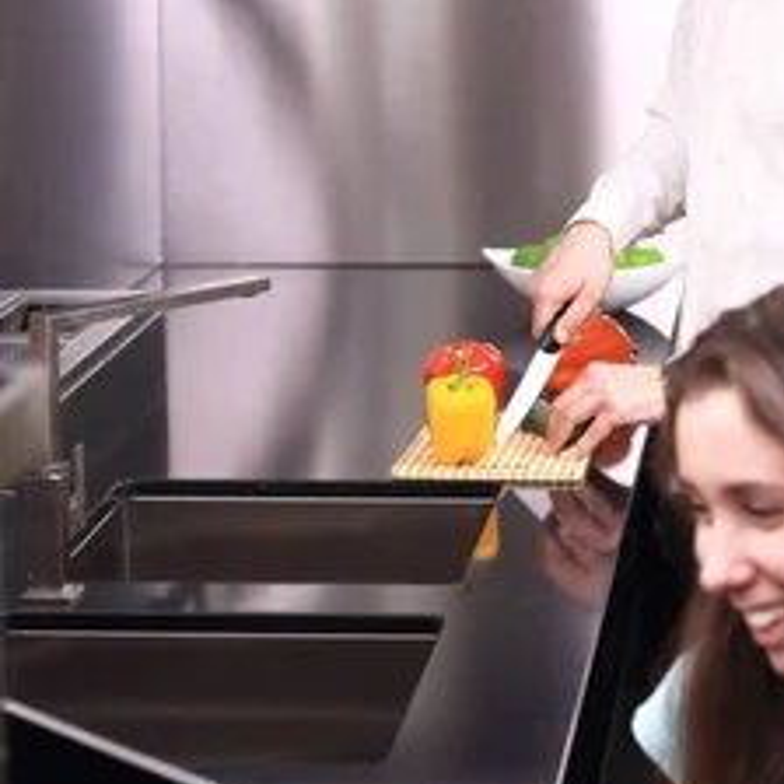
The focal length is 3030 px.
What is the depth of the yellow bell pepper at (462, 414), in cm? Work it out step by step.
Edge pixels: (460, 373), (460, 467)
True span: about 8.8 cm
Span in pixels = 467 - 373 = 94 px
Depth = focal length * true span / span in pixels = 3030 * 8.8 / 94 = 283.7 cm
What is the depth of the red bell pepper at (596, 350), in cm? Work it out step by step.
Edge pixels: (547, 391), (635, 351)
True span: about 9.9 cm
Span in pixels = sqrt((635 - 547)^2 + (391 - 351)^2) = 97 px
Depth = focal length * true span / span in pixels = 3030 * 9.9 / 97 = 309.2 cm
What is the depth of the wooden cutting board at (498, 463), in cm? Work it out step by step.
Edge pixels: (396, 458), (589, 468)
True span: about 18.0 cm
Span in pixels = sqrt((589 - 396)^2 + (468 - 458)^2) = 193 px
Depth = focal length * true span / span in pixels = 3030 * 18.0 / 193 = 282.6 cm
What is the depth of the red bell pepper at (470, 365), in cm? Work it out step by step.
Edge pixels: (423, 366), (506, 393)
True span: about 8.4 cm
Span in pixels = sqrt((506 - 423)^2 + (393 - 366)^2) = 87 px
Depth = focal length * true span / span in pixels = 3030 * 8.4 / 87 = 292.6 cm
